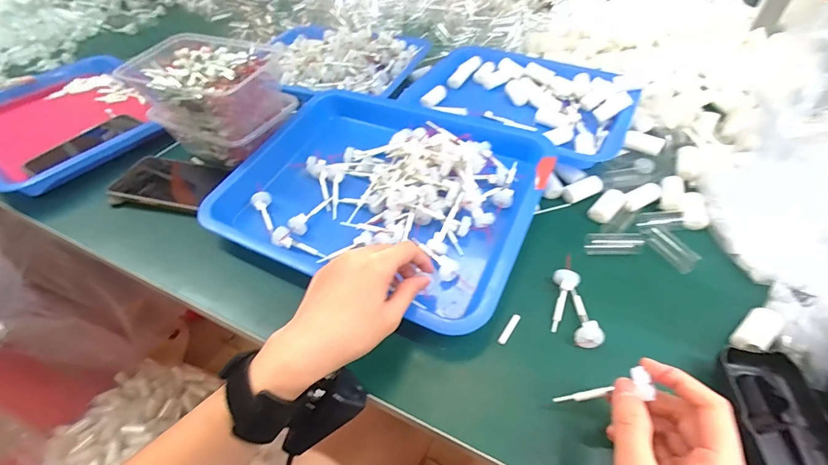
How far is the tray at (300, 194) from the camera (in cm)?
42.2
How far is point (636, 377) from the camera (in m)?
0.254
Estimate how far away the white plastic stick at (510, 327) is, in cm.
33.0
